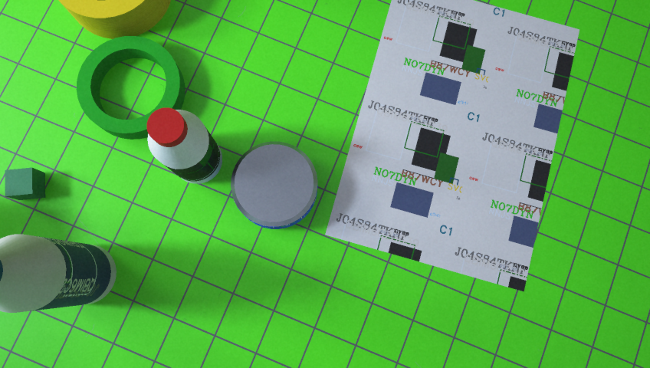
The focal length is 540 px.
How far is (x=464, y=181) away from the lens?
56.3cm

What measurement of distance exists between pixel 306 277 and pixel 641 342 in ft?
1.13

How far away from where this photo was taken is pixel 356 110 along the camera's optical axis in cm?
57.4

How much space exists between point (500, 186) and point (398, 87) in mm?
150

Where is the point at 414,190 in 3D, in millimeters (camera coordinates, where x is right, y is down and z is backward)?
(93, 7, -560)

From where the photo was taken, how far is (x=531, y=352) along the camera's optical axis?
0.54 meters

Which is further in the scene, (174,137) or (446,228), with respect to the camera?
(446,228)

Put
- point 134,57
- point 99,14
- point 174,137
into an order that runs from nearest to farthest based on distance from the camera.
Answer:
point 174,137 < point 99,14 < point 134,57

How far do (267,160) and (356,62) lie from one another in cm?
15.3

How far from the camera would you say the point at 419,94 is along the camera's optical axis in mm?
578

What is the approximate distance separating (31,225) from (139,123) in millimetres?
151

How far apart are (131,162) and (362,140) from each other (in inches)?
9.51

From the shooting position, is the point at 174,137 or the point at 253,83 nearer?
the point at 174,137

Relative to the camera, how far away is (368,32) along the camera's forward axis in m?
0.59

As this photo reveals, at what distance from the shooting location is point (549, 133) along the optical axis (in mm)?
575

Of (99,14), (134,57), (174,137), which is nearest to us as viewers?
(174,137)

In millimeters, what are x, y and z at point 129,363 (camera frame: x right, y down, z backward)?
(-191, 175, -523)

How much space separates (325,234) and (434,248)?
11.3 cm

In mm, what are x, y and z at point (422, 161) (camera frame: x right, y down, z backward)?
(103, -24, -566)

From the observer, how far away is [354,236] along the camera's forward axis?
55.0cm

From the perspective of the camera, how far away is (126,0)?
53.6 centimetres

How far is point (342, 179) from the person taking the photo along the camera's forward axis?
22.04 inches

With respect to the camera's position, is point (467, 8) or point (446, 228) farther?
point (467, 8)
